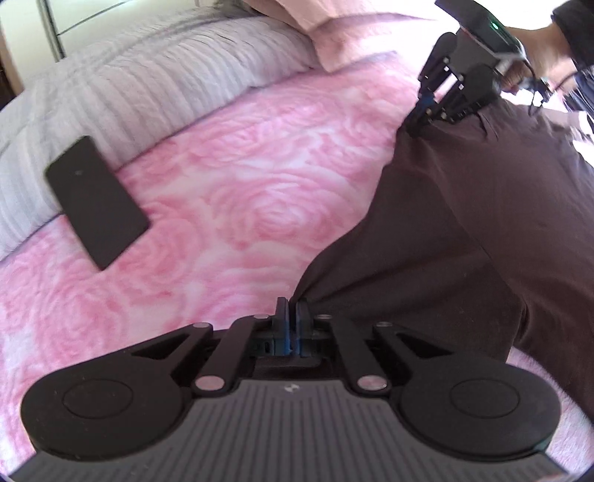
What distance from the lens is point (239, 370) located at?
0.229ft

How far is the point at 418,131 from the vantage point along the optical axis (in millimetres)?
291

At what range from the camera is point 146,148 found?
0.304 m

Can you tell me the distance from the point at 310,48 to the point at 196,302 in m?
0.430

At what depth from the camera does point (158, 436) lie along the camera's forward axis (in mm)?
41

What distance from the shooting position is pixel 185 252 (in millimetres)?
226

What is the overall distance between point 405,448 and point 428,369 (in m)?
0.028

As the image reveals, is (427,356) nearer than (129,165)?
Yes

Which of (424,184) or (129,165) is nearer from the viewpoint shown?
(424,184)

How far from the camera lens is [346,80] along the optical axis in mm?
397

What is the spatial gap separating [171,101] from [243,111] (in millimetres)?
101

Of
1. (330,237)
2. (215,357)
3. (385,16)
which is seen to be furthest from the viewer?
(385,16)

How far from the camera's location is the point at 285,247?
0.750 ft

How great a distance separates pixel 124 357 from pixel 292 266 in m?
0.163

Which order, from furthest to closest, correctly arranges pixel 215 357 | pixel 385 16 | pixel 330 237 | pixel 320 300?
pixel 385 16 → pixel 330 237 → pixel 320 300 → pixel 215 357

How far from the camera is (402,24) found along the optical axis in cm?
40.6

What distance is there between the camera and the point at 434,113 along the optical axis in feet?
0.822

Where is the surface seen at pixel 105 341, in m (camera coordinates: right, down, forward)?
(-0.155, 0.083, 0.178)

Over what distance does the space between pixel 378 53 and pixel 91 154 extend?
553 millimetres

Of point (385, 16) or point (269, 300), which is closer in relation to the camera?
point (269, 300)

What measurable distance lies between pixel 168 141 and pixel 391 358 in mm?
354

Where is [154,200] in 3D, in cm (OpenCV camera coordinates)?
(-14.6, -4.2, 26.3)

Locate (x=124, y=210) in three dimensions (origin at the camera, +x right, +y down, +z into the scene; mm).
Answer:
(-169, -31, 239)
